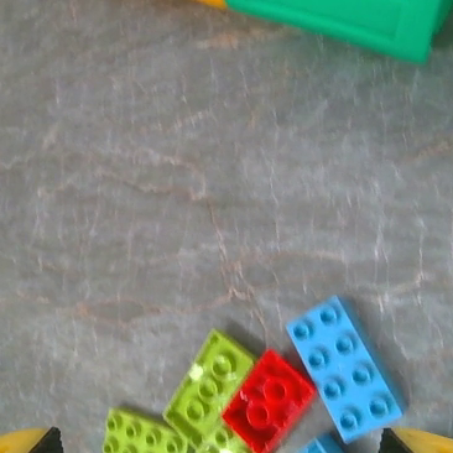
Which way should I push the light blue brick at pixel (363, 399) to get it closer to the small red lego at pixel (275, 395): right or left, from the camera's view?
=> Left
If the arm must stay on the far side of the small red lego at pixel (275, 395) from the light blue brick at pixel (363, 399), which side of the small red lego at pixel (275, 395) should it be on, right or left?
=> Left
